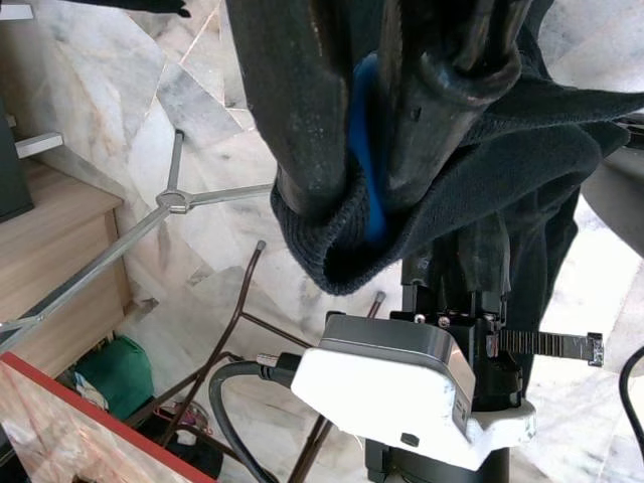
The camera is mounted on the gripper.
Query: How far is the surface at <147, 158> from where the picture was taken?
Result: 1.155 m
Query: Does the surface at <209, 439> lie beyond 2 m of the camera? Write 1 for yes and 0 for no.
Result: 0
Query: I'd like the distance from the camera to the surface at <504, 345>.
Result: 0.177 m
Query: What is the Euclidean distance between the surface at <182, 196> and the surface at <147, 158>?
Result: 0.361 m
Query: In terms of depth, which comes first from the camera: the surface at <8, 236> or the surface at <57, 295>?
Result: the surface at <57, 295>
Query: how far away is the surface at <182, 196> from the camera in this shot
Result: 0.890 m
Query: I'm checking: the surface at <294, 72> further than 0.1 m from the camera? Write 1 for yes and 0 for no.
Result: 0
